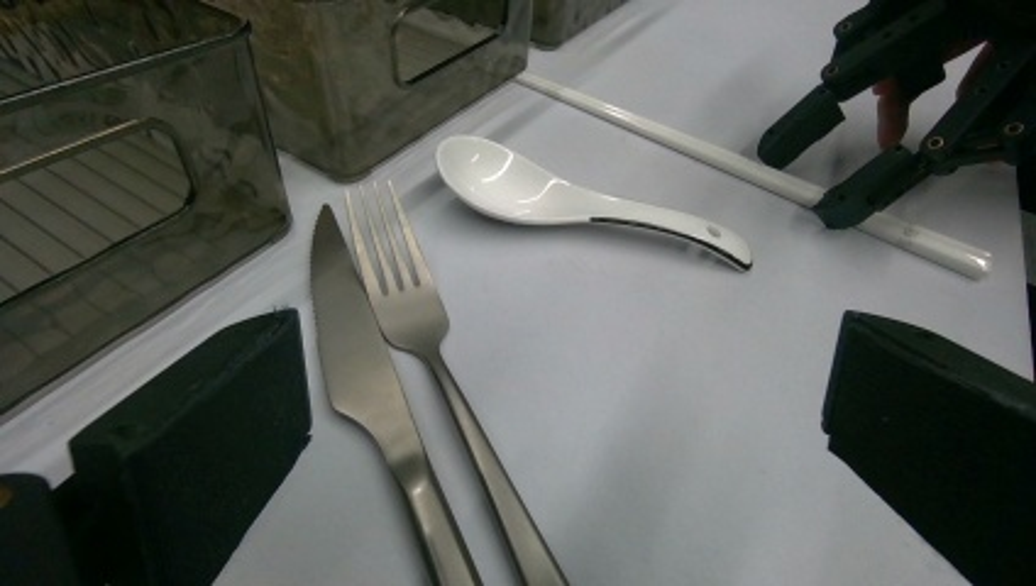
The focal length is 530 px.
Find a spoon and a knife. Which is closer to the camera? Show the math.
Spoon: at (502, 184), depth ≈ 22.5 cm
Knife: at (365, 391), depth ≈ 16.1 cm
Depths: 16.1 < 22.5
Closer: knife
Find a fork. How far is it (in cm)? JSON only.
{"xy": [404, 294], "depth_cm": 19.0}
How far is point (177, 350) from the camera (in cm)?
16.9
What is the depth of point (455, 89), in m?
0.262
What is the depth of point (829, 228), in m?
0.234
